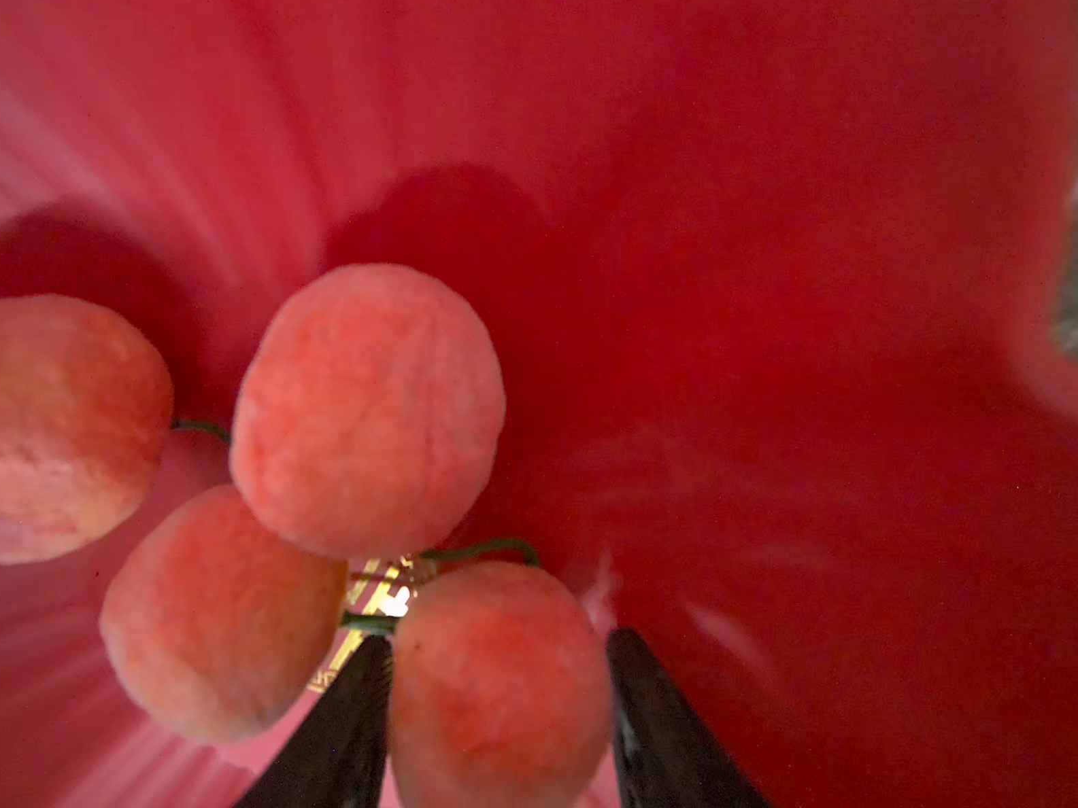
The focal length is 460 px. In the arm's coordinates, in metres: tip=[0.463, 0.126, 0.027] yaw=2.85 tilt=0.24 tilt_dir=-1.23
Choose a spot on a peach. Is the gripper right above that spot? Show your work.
Peach: at (495, 698)
Going straight down, the gripper lands at: (502, 659)
Offset right in the image ~ 0.001 m
Offset up in the image ~ 0.010 m (as if seen from straight overhead; perspective puts the point's pixel below the landing spot)
Image right, in the arm's axes = (cos(yaw), sin(yaw)) = (cos(2.85), sin(2.85)) = (-0.958, 0.287)
Image up, in the arm's axes = (-sin(yaw), cos(yaw)) = (-0.287, -0.958)
Move = offset right * image right + offset up * image up = 0.001 * (-0.958, 0.287) + 0.010 * (-0.287, -0.958) = (-0.004, -0.009) m
New position = tip + move = (0.463, 0.126) + (-0.004, -0.009) = (0.459, 0.117) m
Length of the move = sqrt((-0.004)**2 + (-0.009)**2) = 0.010 m
Lined up (within 0.02 m)? 0.010 < 0.02, so yes
